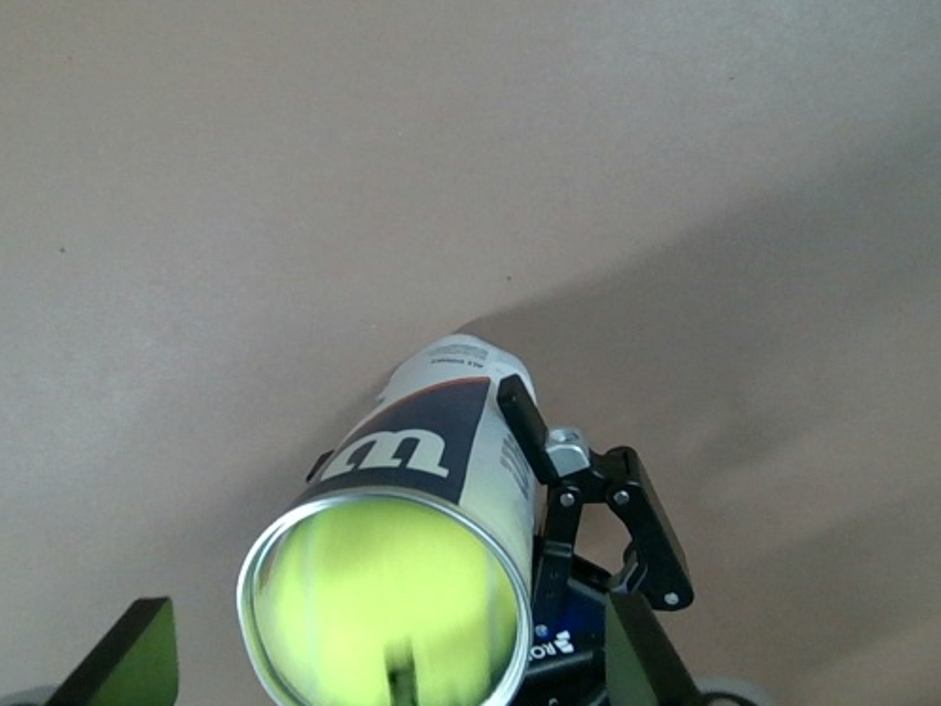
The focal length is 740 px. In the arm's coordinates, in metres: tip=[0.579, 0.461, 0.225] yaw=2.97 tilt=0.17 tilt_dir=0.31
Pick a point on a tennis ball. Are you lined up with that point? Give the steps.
Tennis ball: at (387, 612)
Going straight down, the gripper lands at: (422, 523)
Offset right in the picture ~ -0.010 m
Offset up in the picture ~ -0.026 m
Picture right, in the arm's axes = (cos(yaw), sin(yaw)) = (cos(2.97), sin(2.97)) = (-0.985, 0.171)
Picture up, in the arm's axes = (-sin(yaw), cos(yaw)) = (-0.171, -0.985)
Move = offset right * picture right + offset up * picture up = -0.010 * (-0.985, 0.171) + (-0.026) * (-0.171, -0.985) = (0.014, 0.024) m
New position = tip + move = (0.579, 0.461) + (0.014, 0.024) = (0.593, 0.485) m
Length of the move = sqrt(0.014**2 + 0.024**2) = 0.028 m
Lined up (within 0.02 m)? 0.028 >= 0.02, so no
